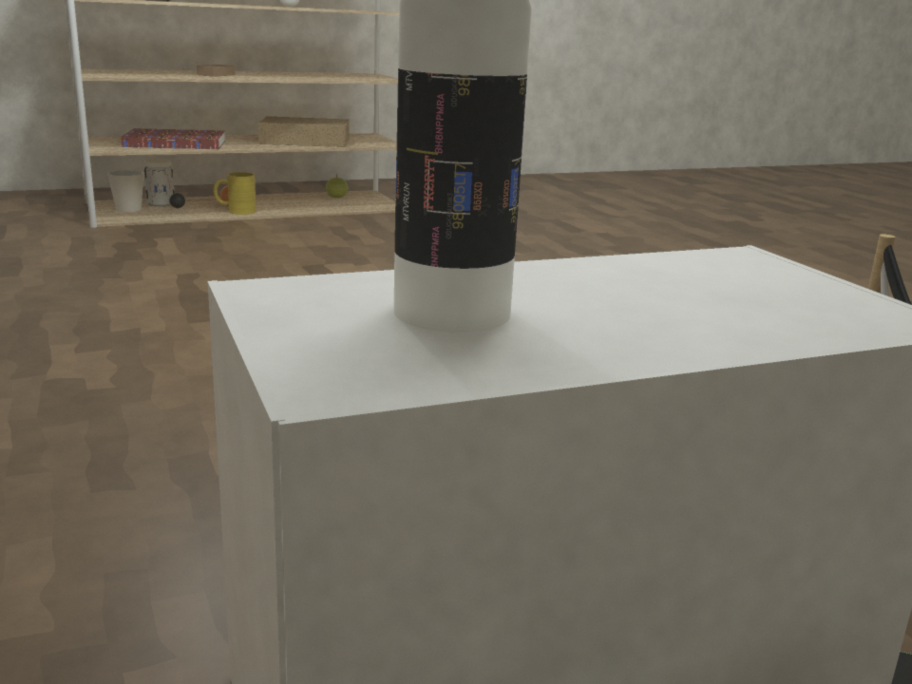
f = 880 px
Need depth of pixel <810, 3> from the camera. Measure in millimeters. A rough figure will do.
Pixel <810, 3> has a depth from the camera of 3342 millimetres.

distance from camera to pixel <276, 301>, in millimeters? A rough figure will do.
The distance between the lens and pixel <276, 301> is 576 millimetres.

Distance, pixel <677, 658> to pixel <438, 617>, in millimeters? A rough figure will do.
Taking depth into account, pixel <677, 658> and pixel <438, 617> are 184 millimetres apart.

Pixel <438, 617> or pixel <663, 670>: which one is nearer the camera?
Out of pixel <438, 617> and pixel <663, 670>, closest to the camera is pixel <438, 617>.

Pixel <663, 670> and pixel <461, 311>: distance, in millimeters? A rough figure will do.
In the real scene, pixel <663, 670> and pixel <461, 311> are separated by 268 millimetres, point to point.

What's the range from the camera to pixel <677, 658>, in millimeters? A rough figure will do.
In camera coordinates, pixel <677, 658> has a depth of 570 millimetres.

